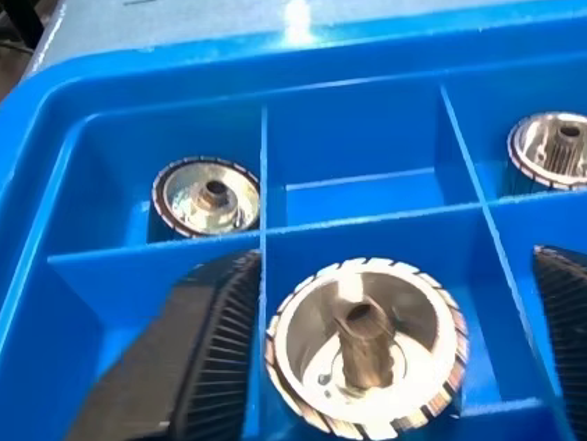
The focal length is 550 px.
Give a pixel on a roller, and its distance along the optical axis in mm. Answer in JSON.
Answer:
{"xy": [365, 366], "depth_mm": 108}

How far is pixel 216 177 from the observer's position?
166 mm

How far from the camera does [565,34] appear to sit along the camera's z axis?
15.6 centimetres

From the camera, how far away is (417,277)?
0.120 metres

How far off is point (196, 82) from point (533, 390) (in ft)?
0.405

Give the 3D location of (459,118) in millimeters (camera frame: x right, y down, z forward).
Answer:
(54, -33, 174)

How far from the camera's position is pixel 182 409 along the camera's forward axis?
0.065 m

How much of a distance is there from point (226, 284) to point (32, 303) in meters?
0.071

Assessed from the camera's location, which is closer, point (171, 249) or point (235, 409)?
point (235, 409)

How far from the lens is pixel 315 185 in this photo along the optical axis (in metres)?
0.191

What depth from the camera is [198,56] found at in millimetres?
164

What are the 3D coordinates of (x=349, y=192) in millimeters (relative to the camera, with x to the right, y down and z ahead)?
(19, -10, 187)

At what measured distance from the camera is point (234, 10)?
33.0cm

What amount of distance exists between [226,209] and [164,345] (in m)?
0.091

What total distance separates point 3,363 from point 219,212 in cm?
6.5

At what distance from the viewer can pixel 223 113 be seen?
6.73 inches

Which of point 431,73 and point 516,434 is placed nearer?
point 516,434

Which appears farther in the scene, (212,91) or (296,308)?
(212,91)
